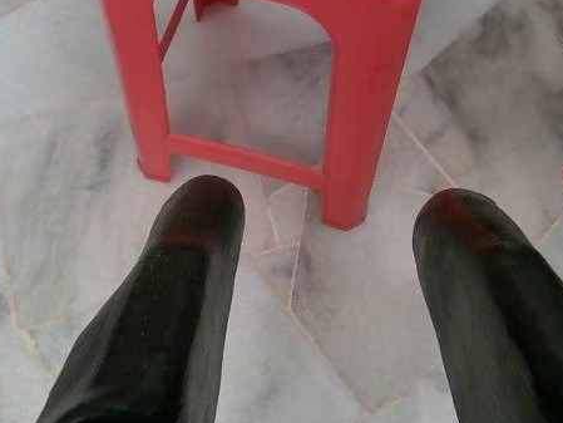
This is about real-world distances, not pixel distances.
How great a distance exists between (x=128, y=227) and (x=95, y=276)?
78 mm

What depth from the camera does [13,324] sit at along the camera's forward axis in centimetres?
68.4

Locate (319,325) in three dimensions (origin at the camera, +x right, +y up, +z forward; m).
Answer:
(0.051, -0.151, 0.687)

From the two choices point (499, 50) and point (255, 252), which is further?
point (499, 50)

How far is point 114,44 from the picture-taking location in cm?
49.7

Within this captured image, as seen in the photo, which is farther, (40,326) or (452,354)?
(40,326)

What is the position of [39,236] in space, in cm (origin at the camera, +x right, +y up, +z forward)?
(-33.5, -3.5, 72.5)

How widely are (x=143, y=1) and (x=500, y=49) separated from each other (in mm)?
655

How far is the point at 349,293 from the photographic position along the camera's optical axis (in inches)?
27.66

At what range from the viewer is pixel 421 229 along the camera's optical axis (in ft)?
0.34

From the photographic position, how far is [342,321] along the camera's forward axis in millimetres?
689

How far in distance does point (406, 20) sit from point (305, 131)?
0.41 meters

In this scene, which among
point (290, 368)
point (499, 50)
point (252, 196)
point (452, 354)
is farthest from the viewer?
point (499, 50)

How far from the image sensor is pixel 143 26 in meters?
0.46

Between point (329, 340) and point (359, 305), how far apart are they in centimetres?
6.2

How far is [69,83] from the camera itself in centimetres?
81.4

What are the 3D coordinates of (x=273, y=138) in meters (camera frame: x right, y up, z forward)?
(-0.010, 0.111, 0.786)

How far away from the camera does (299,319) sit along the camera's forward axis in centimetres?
68.9

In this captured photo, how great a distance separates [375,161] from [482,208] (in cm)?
49.7

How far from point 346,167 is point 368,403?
0.30m

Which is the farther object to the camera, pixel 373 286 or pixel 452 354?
pixel 373 286

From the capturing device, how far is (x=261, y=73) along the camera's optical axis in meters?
0.83

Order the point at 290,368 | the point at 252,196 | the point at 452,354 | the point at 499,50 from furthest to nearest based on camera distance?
the point at 499,50, the point at 252,196, the point at 290,368, the point at 452,354
